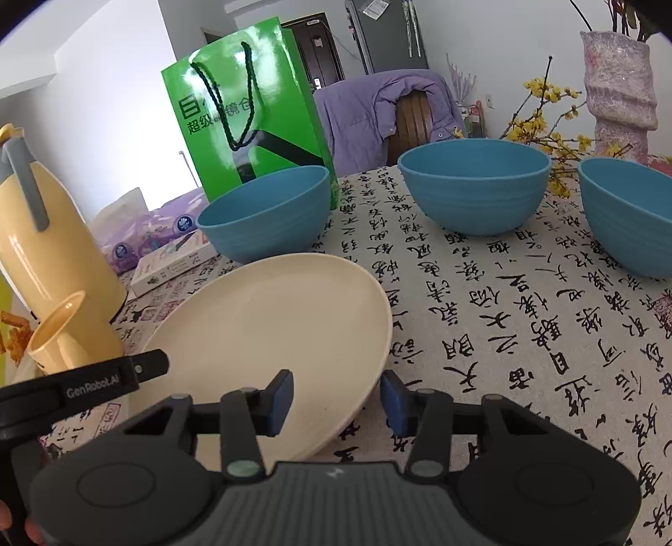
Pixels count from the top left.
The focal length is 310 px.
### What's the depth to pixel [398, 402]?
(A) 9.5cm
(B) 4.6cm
(A) 9.5cm

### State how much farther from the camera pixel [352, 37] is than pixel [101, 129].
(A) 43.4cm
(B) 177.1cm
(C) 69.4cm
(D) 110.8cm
(D) 110.8cm

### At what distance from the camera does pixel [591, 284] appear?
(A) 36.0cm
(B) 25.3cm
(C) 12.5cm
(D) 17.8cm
(D) 17.8cm

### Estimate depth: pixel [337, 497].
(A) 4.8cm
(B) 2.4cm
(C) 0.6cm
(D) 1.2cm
(A) 4.8cm

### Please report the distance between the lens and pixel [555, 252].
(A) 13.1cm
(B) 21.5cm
(B) 21.5cm

